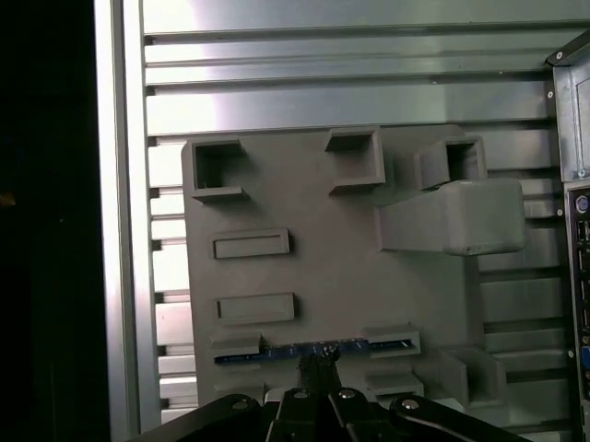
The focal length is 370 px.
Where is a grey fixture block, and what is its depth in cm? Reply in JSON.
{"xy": [467, 218], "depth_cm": 13.7}
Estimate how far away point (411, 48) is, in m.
0.289
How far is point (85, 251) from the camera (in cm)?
105.8
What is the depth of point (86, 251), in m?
1.058
